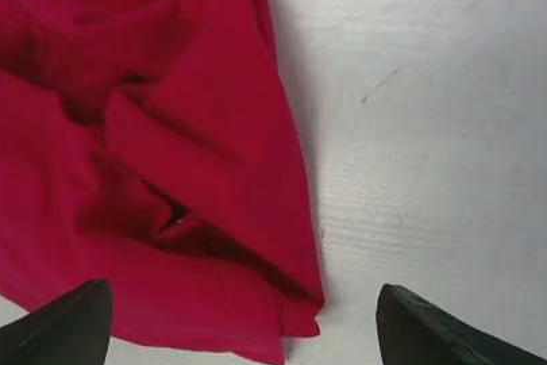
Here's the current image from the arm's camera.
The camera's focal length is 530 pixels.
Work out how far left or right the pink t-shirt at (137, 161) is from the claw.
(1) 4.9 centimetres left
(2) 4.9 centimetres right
(1)
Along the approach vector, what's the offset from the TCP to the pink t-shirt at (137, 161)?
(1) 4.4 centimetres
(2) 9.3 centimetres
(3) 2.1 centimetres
(2)
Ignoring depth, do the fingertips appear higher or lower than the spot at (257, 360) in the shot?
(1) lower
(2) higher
(2)
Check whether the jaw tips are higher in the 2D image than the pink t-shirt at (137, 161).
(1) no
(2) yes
(1)
